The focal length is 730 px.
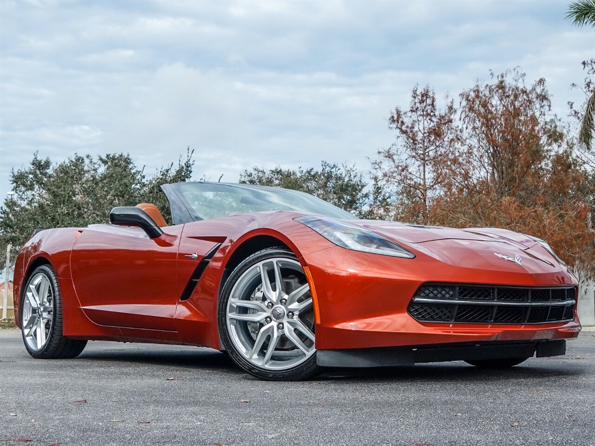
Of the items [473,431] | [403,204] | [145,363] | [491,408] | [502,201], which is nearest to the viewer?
[473,431]

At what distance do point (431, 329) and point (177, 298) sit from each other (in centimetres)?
169

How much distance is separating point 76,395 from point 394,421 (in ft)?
5.10

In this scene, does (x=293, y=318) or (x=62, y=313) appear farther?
(x=62, y=313)

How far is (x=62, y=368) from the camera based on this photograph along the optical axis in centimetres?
479

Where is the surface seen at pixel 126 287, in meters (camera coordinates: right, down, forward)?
(-1.14, 0.43, 4.90)

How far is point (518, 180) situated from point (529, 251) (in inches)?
739

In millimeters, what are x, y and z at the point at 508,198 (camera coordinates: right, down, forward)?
(5926, -686, 20625)

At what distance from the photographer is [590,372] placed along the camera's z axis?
4203 mm

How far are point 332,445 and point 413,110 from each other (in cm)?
2619

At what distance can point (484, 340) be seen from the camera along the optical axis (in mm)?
3639

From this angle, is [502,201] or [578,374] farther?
[502,201]

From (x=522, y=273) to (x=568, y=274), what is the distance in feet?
1.86

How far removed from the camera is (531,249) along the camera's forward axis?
14.3 feet

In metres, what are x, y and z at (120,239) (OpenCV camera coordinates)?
(-1.22, 0.12, 5.04)

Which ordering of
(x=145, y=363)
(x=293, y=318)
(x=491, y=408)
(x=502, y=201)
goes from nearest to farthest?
(x=491, y=408)
(x=293, y=318)
(x=145, y=363)
(x=502, y=201)

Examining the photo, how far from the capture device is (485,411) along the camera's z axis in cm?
284

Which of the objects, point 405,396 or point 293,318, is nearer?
point 405,396

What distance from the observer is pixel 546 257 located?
14.1ft

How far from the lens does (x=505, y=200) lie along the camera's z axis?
2056 centimetres

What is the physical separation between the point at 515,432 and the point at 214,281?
7.32ft

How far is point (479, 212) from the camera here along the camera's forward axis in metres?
21.7

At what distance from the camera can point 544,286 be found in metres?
3.89
